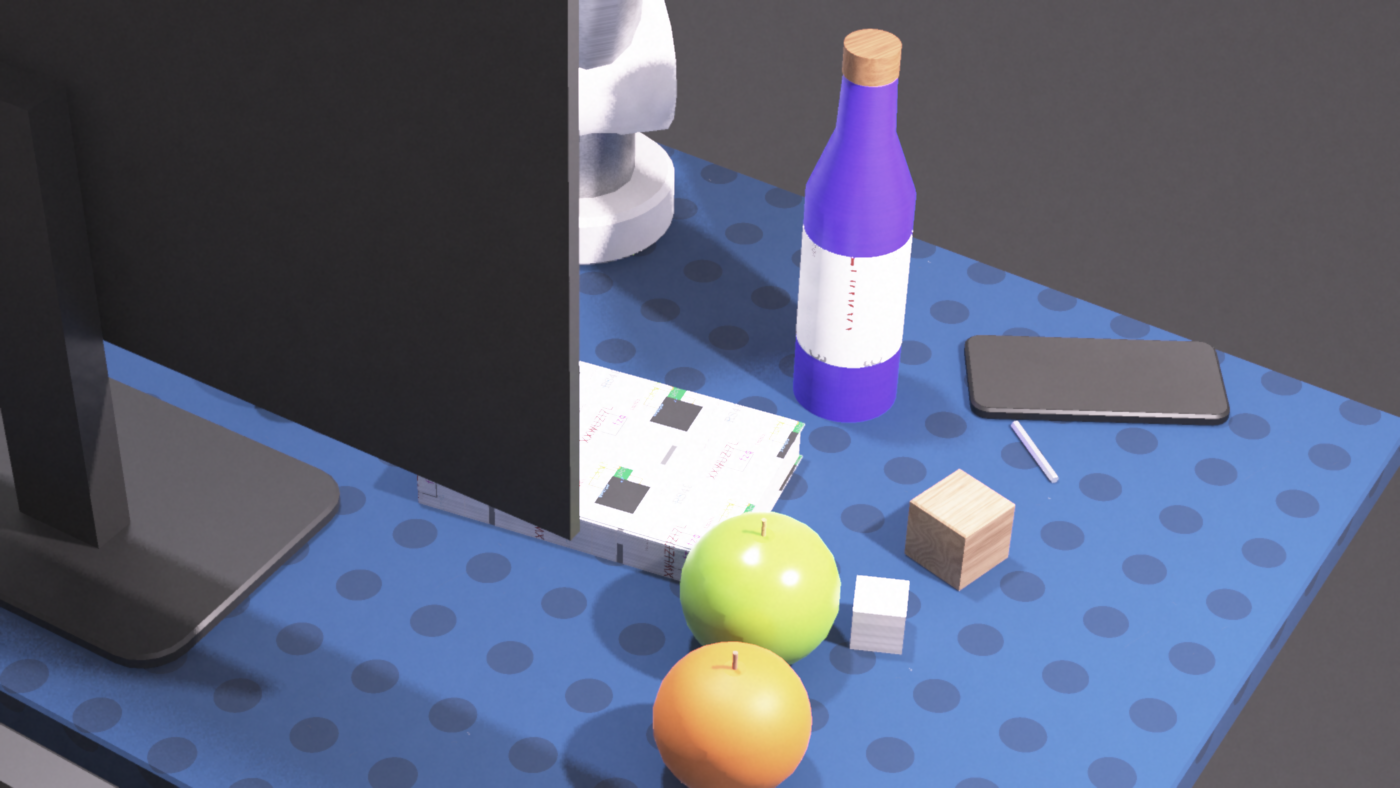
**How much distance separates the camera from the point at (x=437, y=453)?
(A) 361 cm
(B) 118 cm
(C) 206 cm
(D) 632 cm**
B

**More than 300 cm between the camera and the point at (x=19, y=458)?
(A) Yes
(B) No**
B

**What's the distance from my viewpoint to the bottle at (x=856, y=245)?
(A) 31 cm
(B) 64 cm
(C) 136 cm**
C

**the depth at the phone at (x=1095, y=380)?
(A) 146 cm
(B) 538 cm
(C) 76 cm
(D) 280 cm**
A

